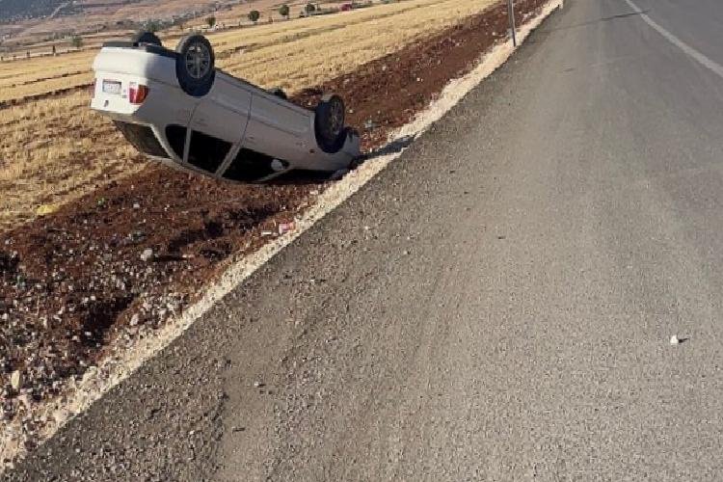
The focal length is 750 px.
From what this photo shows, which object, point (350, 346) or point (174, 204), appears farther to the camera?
point (174, 204)

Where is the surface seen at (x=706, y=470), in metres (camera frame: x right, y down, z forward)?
(1.47, 0.98, 3.17)

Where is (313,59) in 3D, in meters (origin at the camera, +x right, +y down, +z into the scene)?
(-1.90, -7.23, 29.70)

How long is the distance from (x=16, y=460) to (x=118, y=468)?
2.33 feet

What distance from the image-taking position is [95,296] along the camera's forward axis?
265 inches

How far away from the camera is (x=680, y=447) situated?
3338 millimetres

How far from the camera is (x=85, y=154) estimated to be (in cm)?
1482

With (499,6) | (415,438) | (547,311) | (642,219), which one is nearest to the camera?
(415,438)

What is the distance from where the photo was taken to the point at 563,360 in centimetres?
416

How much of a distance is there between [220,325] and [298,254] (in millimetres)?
1385

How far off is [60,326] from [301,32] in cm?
5327

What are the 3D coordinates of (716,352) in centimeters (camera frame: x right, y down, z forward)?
(190, 59, 399)

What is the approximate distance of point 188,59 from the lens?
778 cm

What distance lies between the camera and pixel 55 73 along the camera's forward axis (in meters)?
44.9

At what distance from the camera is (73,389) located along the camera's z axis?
5039 mm

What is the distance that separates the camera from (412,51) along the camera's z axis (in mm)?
26469

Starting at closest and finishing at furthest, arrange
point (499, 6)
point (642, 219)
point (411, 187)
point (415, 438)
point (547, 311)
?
point (415, 438) → point (547, 311) → point (642, 219) → point (411, 187) → point (499, 6)

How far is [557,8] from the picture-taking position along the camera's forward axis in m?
33.9

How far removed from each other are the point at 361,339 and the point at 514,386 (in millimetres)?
1154

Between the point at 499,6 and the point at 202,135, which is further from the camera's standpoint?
the point at 499,6

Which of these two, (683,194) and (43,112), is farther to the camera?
(43,112)

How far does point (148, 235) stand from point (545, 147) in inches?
183

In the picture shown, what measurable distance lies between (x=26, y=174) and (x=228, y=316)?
9468 mm
